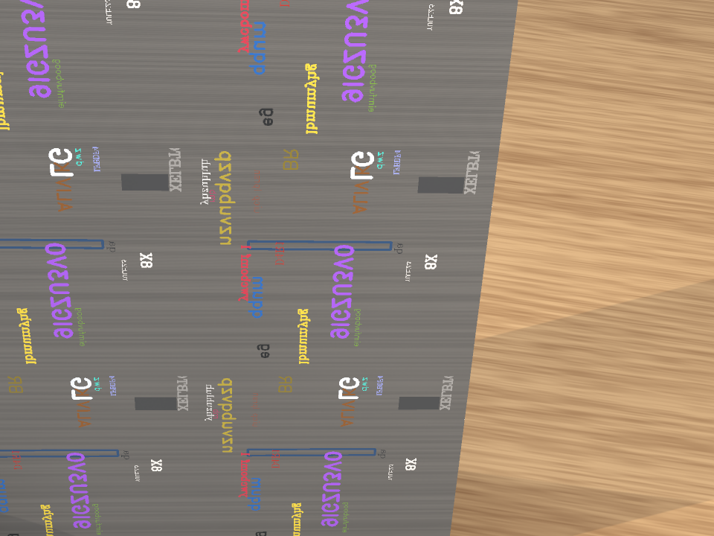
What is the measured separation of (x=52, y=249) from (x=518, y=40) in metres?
0.513

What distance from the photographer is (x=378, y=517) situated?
0.532m

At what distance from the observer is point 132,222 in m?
0.445

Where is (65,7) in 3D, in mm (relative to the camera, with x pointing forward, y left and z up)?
(400, 82, 73)

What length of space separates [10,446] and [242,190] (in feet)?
0.444

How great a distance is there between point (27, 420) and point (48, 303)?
0.173 ft

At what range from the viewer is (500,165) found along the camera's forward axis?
78.4cm

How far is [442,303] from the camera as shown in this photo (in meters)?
0.472

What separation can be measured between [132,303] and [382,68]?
4.59 inches

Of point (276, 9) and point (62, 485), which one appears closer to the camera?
point (276, 9)

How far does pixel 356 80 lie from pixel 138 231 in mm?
86

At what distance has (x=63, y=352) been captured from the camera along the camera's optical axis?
0.475 metres

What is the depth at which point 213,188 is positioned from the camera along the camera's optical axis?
1.442ft

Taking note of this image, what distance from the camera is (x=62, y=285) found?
459mm

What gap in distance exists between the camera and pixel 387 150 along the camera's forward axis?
1.426 ft

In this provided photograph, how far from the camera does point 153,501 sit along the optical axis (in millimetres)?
520

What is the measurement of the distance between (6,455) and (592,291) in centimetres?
31.3

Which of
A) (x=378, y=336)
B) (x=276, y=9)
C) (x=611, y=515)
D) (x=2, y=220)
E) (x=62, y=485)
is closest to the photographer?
(x=276, y=9)

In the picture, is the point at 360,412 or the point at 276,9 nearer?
the point at 276,9

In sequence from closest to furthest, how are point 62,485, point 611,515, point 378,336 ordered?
point 378,336
point 62,485
point 611,515

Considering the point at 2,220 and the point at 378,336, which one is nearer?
the point at 2,220

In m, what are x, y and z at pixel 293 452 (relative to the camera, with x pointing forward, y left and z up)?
(0.509, 0.023, -0.066)

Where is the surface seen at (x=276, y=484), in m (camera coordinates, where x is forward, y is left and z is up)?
(0.518, 0.029, -0.079)
